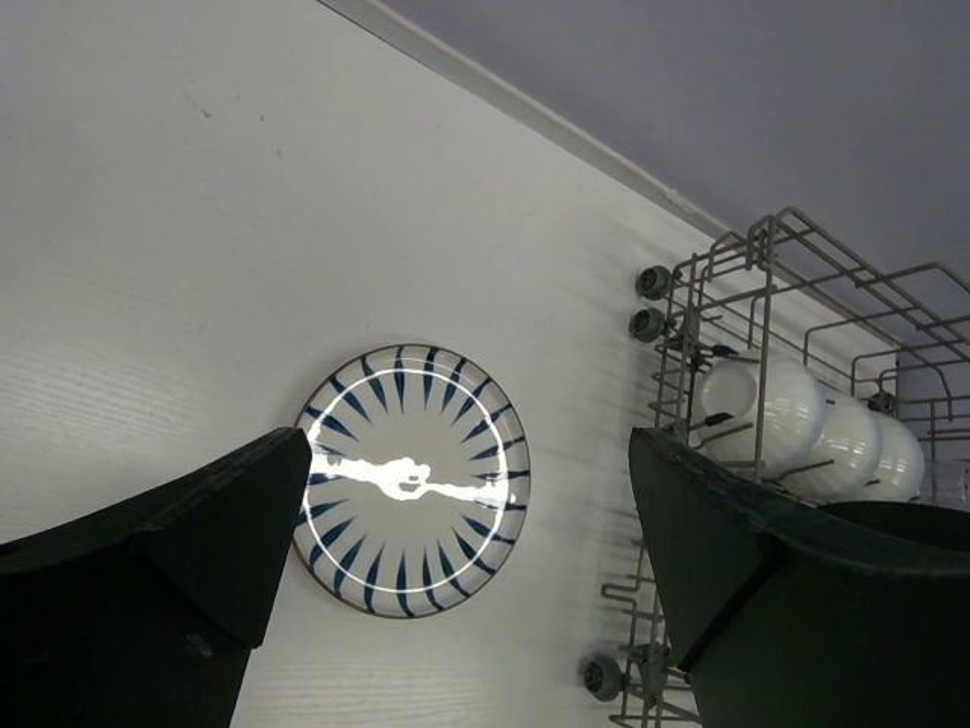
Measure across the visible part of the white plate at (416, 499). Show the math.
True size ≈ 20.3 cm
Edges: (409, 617), (416, 344)
Apparent size = √((416 - 409)² + (617 - 344)²) = 273 px
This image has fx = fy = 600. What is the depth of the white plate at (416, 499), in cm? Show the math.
Distance from the camera = focal length · true size / apparent size = 600 · 20.3 / 273 = 44.6 cm
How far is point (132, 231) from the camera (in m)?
0.376
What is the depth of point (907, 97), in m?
0.485
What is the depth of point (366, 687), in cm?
41.6
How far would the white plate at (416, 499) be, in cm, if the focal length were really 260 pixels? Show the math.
Distance from the camera = focal length · true size / apparent size = 260 · 20.3 / 273 = 19.3 cm
